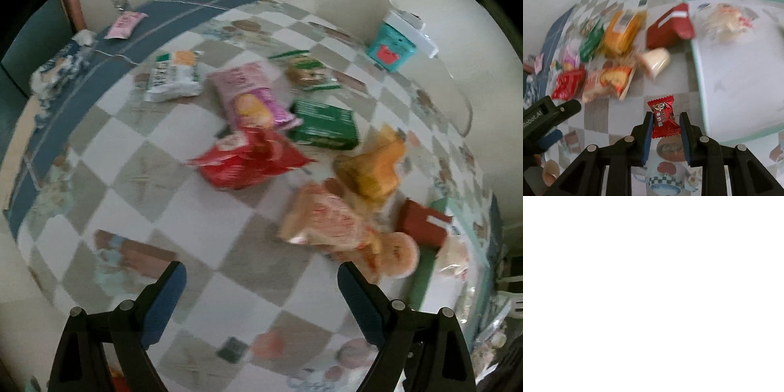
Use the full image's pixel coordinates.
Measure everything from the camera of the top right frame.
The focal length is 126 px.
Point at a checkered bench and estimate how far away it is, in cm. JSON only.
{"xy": [630, 107], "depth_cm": 18.0}
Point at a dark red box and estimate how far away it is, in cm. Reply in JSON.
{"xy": [670, 28], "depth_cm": 14.6}
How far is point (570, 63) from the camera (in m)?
0.206
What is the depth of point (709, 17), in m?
0.138
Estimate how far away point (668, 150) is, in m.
0.149
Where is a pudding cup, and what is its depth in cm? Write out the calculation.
Location: (656, 63)
Opposite edges: (645, 51), (663, 69)
Size in pixels = sqrt((663 - 645)^2 + (69 - 51)^2) = 25 px
Actual size ≈ 3.3 cm
Depth = focal length * actual size / size in pixels = 126 * 3.3 / 25 = 16.6 cm
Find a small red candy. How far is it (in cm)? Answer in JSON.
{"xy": [664, 118], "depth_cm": 11.5}
